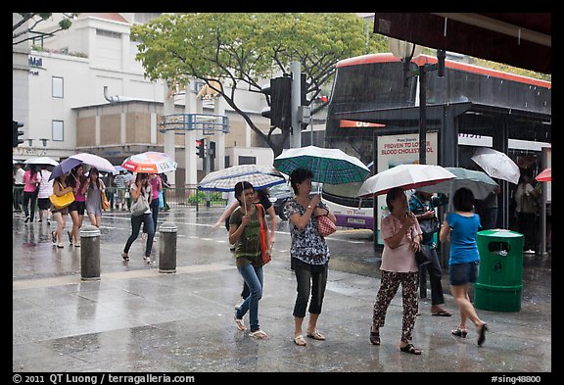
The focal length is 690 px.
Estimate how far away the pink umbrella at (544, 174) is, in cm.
1204.7
